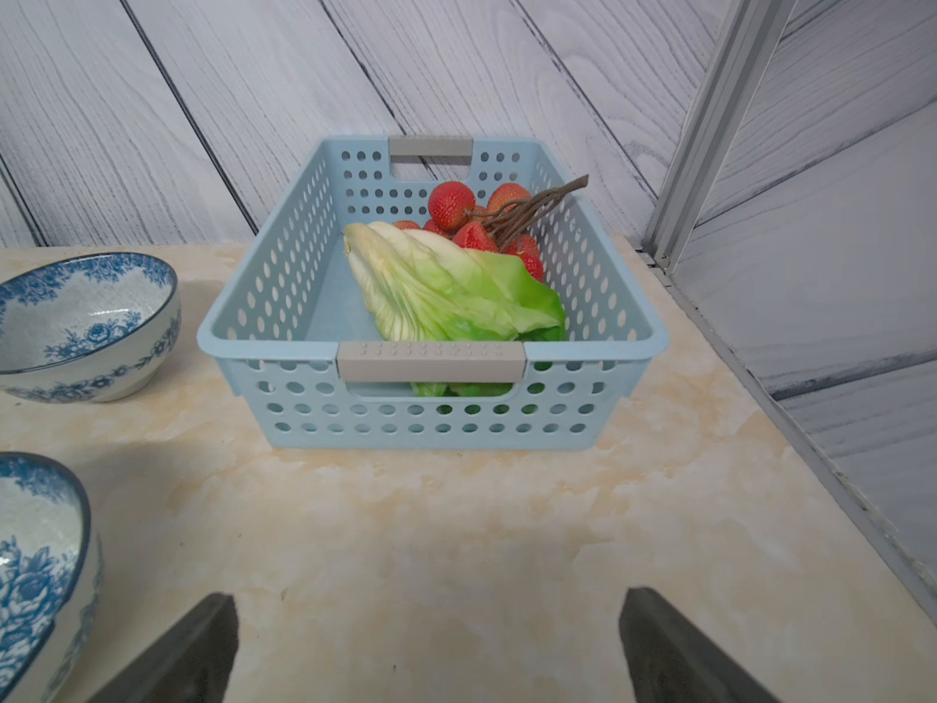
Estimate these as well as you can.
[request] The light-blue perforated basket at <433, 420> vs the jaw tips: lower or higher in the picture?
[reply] higher
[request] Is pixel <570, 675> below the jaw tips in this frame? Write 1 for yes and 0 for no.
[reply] 1
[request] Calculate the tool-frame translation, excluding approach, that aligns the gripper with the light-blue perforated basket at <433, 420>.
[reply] right: 0.3 centimeters / down: 2.4 centimeters
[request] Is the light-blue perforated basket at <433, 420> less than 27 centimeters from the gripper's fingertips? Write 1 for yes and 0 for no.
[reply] 1
